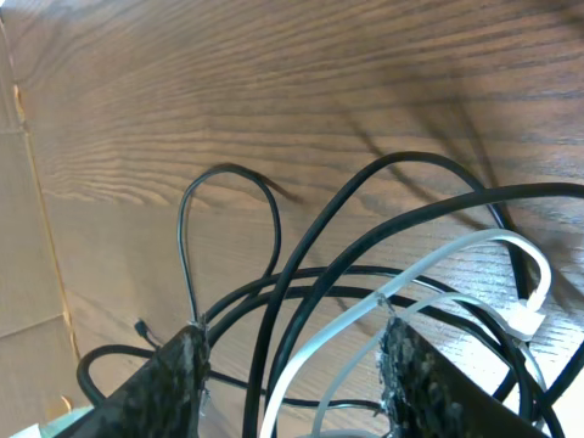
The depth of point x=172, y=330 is 48 centimeters.
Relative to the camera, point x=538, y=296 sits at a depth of 19 centimeters.
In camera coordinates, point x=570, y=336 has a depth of 18 centimeters.
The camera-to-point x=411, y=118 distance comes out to 21 centimeters.
